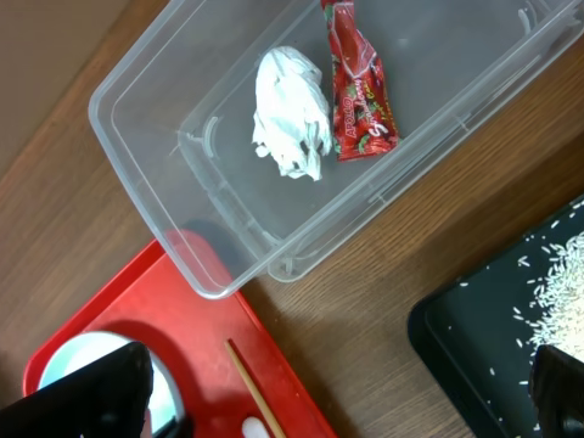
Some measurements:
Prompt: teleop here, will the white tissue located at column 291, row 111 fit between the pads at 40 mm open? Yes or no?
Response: no

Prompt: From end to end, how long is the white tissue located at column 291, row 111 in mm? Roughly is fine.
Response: 103 mm end to end.

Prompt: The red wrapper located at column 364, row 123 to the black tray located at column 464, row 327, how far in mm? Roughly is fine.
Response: They're about 176 mm apart.

